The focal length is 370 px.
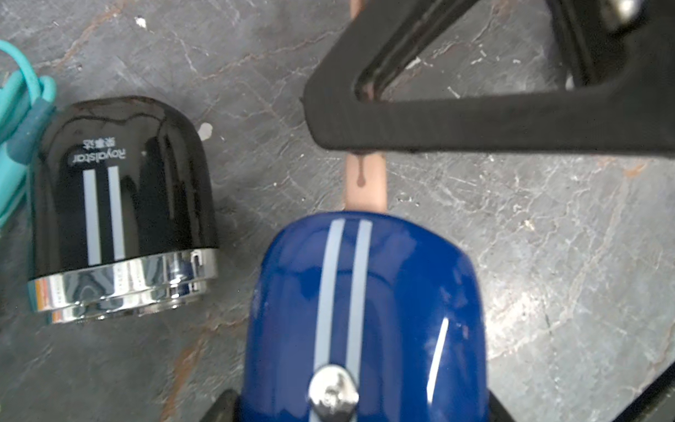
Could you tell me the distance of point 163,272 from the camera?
0.388 feet

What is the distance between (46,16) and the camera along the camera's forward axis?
0.158m

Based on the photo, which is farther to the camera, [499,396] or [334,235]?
[499,396]

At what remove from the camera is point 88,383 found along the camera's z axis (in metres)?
0.141

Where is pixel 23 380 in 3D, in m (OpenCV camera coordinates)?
(-0.110, 0.056, 0.139)

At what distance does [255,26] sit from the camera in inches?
6.56

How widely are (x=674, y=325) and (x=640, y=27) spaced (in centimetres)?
17.9

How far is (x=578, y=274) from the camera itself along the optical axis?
0.547 ft

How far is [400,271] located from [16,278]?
148 mm

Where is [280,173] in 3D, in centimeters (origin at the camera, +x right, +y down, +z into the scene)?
(-2.4, -1.5, 15.9)

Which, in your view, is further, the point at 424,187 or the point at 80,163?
the point at 424,187

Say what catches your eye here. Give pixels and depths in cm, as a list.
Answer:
- table (574, 257): 16.8 cm
- black shaver (122, 206): 11.9 cm
- blue shaver (363, 315): 7.3 cm

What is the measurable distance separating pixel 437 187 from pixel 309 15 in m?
0.096

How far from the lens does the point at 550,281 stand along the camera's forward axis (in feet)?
0.540

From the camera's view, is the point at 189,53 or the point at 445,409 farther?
the point at 189,53

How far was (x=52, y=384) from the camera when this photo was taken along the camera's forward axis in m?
0.140

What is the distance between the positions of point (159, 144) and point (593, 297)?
0.625ft

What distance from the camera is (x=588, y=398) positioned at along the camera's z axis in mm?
159
